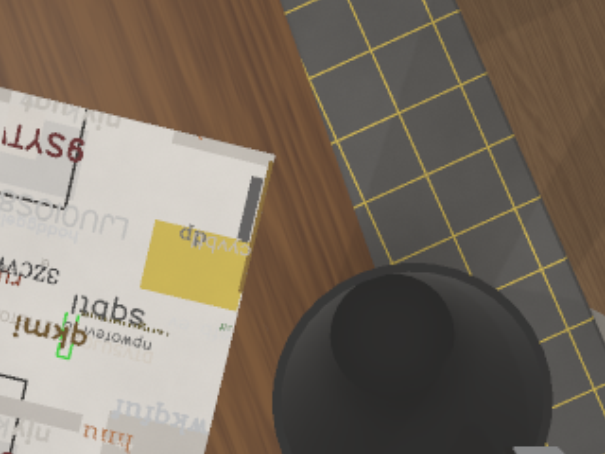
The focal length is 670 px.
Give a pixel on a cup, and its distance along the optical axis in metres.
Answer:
(409, 400), 0.306 metres

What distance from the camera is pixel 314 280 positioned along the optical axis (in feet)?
1.031

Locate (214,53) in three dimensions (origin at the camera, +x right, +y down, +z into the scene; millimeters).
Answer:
(-40, -79, 310)

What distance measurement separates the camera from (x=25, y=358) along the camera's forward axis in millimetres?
325

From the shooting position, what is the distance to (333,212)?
311mm

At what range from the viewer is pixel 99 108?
0.315 metres

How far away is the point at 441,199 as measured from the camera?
1.012ft

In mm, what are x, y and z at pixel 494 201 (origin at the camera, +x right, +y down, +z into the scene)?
(90, -12, 307)

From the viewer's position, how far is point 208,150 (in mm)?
313

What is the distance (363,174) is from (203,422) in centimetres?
13.9

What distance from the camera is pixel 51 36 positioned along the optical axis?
314 millimetres

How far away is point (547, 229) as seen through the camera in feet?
1.004
